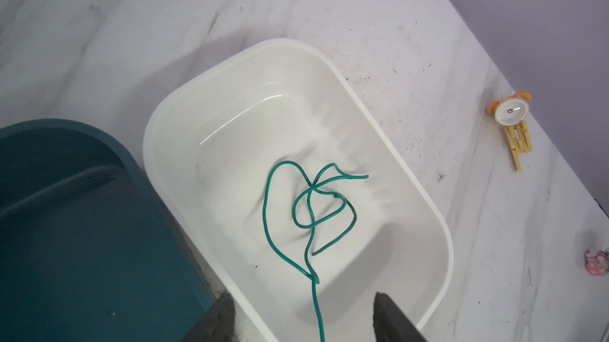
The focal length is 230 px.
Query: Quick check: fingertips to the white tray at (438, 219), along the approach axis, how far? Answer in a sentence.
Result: In the pointing direction, the distance still to close between the jaws and the white tray at (438, 219) is 9.6 centimeters.
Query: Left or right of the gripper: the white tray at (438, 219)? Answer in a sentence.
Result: Relative to the gripper, the white tray at (438, 219) is on the right.
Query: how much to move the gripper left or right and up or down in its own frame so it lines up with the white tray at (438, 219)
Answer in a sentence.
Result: To line the gripper up with the white tray at (438, 219) in its own frame, it should move 11.4 centimeters right and 2.9 centimeters down.
